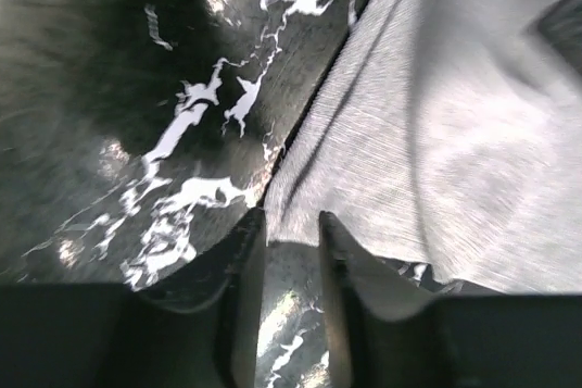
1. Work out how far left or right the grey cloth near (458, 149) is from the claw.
3.1 inches to the right.
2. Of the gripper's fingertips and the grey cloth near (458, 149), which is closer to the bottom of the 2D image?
The gripper's fingertips.
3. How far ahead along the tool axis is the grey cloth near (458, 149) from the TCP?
About 2.2 inches.
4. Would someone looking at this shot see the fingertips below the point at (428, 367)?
No.
